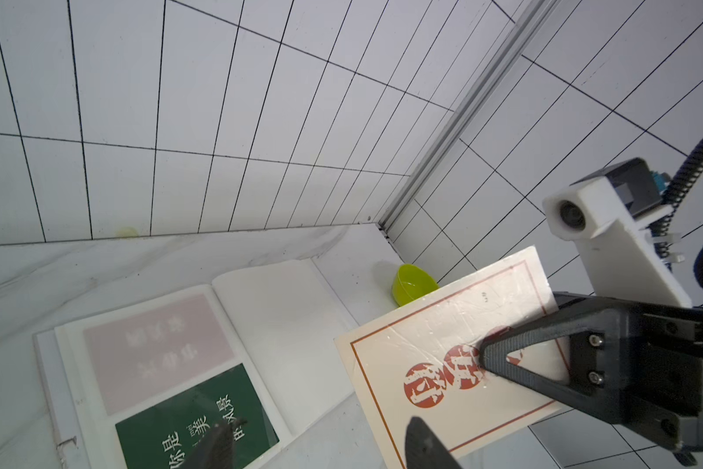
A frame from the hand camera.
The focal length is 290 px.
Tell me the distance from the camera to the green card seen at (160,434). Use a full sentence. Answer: The depth of the green card seen at (160,434) is 30.3 cm.
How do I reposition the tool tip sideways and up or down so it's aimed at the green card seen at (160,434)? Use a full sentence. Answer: The end effector points straight at the green card seen at (160,434) after shifting 15.4 cm to the left and 19.6 cm down.
